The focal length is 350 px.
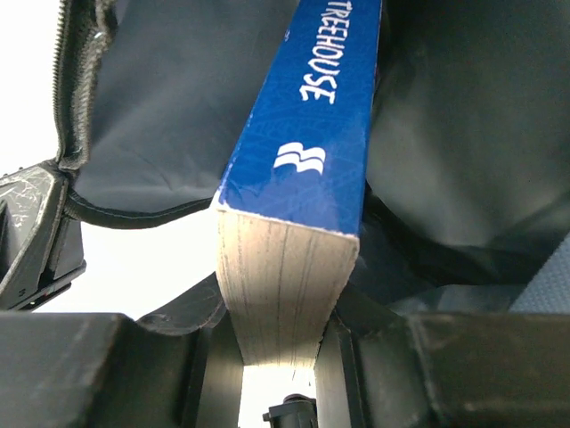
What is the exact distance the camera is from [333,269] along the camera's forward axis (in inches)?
2.77

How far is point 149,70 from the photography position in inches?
5.93

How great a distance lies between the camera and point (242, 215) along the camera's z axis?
6.4cm

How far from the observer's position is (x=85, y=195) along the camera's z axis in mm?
174

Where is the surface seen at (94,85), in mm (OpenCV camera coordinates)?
(-72, -48, 129)

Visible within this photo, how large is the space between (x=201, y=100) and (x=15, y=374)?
6.22 inches

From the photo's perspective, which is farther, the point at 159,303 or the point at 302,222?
the point at 159,303

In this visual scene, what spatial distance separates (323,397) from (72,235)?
165mm

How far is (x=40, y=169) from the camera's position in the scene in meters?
0.159

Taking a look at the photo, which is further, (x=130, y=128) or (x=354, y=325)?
(x=130, y=128)

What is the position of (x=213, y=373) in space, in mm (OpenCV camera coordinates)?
(-13, 29, 62)

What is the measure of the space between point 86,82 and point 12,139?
0.777m

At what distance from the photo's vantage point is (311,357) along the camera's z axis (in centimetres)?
11.0

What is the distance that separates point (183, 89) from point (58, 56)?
0.180ft

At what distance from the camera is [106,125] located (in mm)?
153

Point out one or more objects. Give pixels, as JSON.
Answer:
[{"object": "thick blue book", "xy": [307, 152]}]

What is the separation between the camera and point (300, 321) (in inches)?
3.50

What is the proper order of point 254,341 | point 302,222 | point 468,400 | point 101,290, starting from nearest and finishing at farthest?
1. point 468,400
2. point 302,222
3. point 254,341
4. point 101,290
